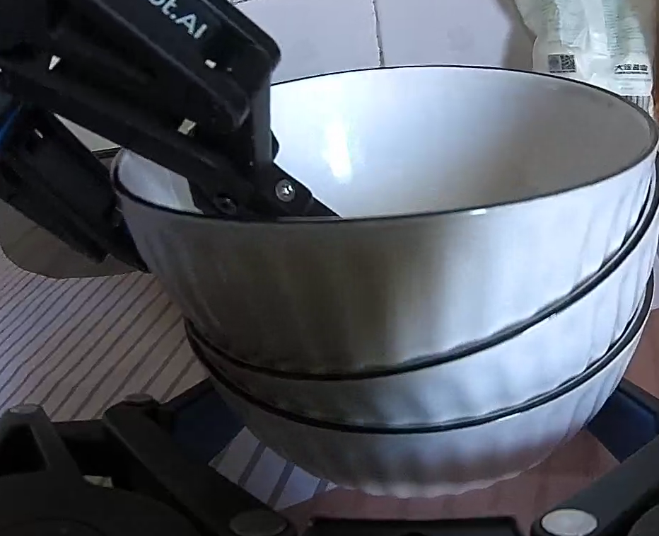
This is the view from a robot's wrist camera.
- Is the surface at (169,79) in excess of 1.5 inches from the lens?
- Yes.
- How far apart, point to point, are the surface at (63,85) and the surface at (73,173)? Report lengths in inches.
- About 2.2 inches.
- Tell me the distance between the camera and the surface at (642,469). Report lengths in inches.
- About 2.4 inches.
